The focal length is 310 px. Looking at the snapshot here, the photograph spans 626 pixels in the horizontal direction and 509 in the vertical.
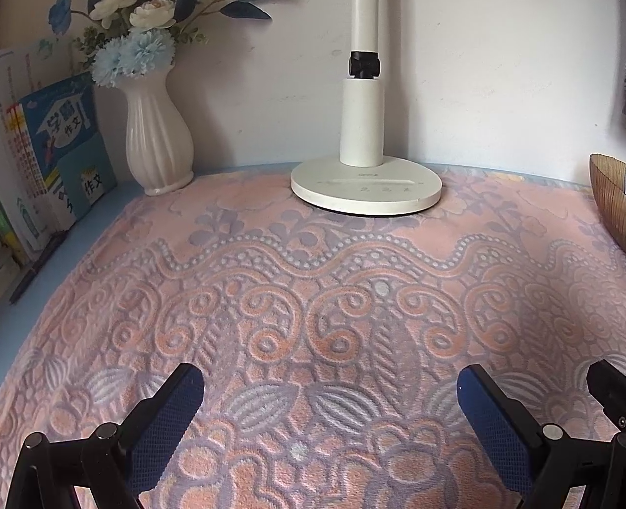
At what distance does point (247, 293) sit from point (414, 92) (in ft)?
1.070

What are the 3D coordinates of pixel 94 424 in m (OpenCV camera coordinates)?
(-0.126, 0.092, 0.119)

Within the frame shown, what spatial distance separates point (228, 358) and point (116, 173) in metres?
0.445

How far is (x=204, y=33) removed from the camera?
298 mm

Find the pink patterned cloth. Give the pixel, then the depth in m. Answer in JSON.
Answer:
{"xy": [332, 295], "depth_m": 0.193}

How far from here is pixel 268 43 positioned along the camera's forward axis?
0.313 meters

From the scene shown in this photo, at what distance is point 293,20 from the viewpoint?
29.3 cm

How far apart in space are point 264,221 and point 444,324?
0.169 m

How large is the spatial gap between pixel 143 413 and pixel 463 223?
269 mm

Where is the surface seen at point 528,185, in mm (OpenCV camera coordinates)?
(279, -96, 320)

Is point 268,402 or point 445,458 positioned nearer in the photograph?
point 445,458

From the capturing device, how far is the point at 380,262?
217 mm

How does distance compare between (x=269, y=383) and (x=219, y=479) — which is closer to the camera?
(x=219, y=479)

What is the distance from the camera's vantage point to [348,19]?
287mm

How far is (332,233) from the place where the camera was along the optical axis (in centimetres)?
24.5

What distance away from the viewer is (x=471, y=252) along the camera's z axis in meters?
0.217

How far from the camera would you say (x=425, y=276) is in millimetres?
202

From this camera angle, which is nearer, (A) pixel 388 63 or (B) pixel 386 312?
(B) pixel 386 312
